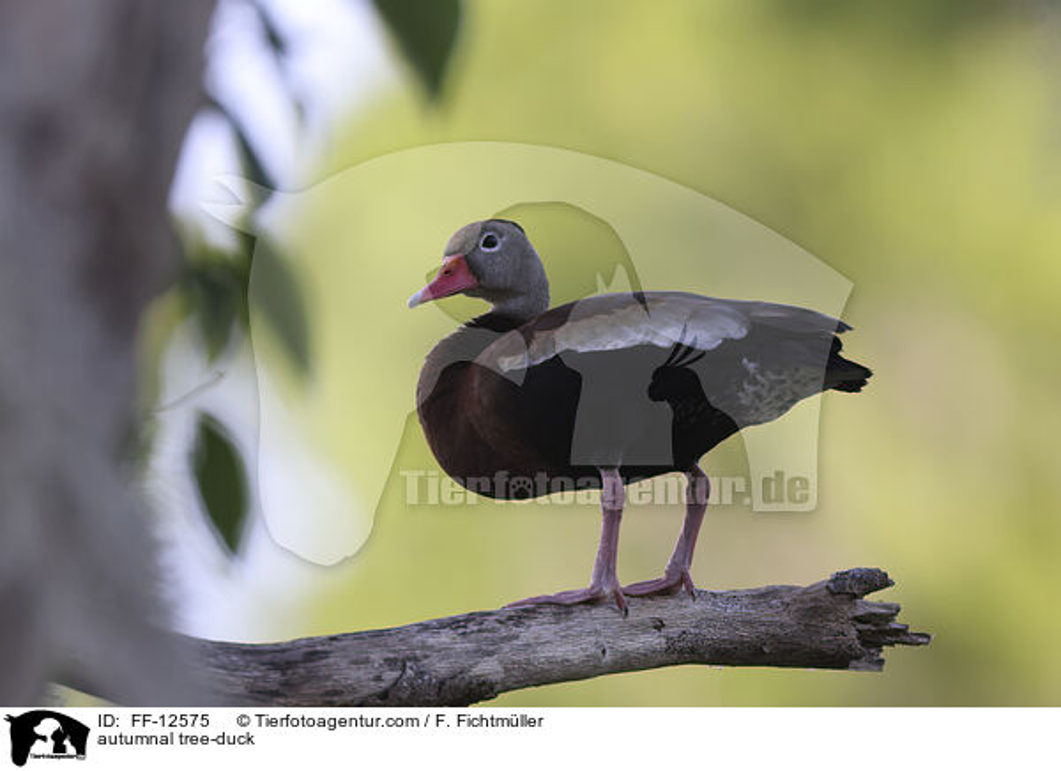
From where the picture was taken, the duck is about 104.6 cm away.
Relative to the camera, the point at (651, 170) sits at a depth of 118.0 cm.
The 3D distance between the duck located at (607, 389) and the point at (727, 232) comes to 18.7 cm.
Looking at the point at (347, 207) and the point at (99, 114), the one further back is the point at (347, 207).
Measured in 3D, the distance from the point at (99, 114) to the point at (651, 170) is 65.5 cm.
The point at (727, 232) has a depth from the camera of 115.5 cm.
